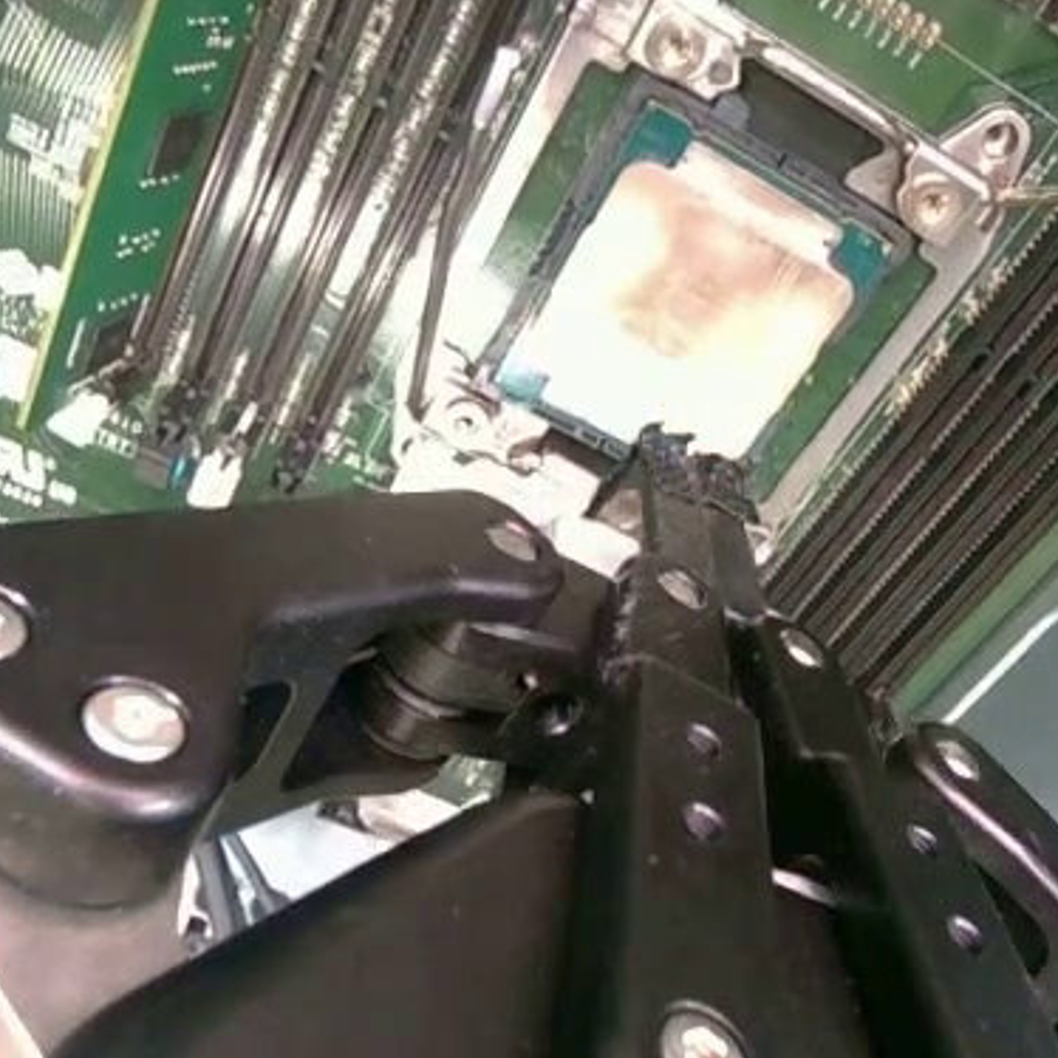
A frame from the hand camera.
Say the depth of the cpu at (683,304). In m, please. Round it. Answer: In camera coordinates, the cpu at (683,304) has a depth of 0.18 meters.
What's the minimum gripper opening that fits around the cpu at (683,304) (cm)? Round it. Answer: The real-world width of the cpu at (683,304) is close to 4 centimeters.
